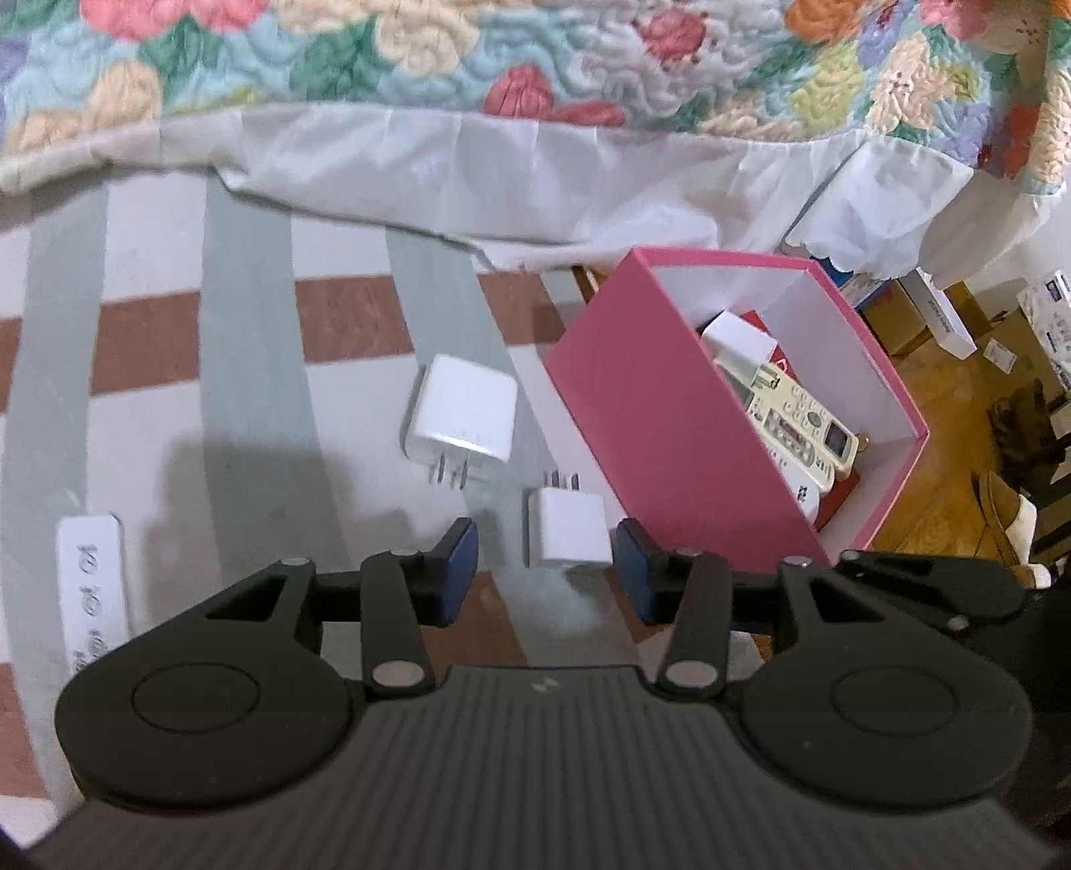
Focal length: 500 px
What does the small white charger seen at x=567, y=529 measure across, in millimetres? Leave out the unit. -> 43
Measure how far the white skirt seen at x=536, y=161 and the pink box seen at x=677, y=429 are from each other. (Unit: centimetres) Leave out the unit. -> 20.9
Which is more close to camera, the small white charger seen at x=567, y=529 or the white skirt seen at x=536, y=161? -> small white charger
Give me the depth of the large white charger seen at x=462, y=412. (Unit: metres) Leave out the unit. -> 0.257
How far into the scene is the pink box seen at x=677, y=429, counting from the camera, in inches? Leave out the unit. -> 10.1
